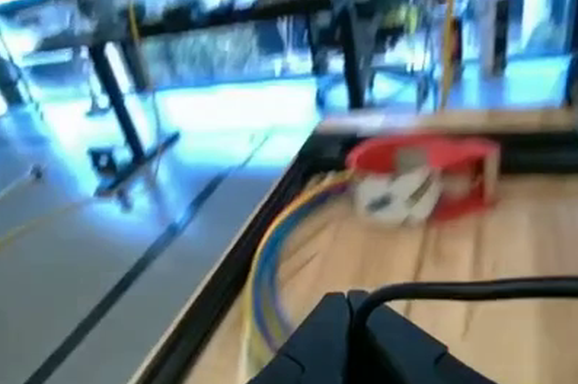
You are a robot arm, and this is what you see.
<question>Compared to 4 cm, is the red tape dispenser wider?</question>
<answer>Yes</answer>
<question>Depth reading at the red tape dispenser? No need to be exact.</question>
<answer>Roughly 41 cm</answer>
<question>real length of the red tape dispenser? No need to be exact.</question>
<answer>Roughly 13 cm</answer>
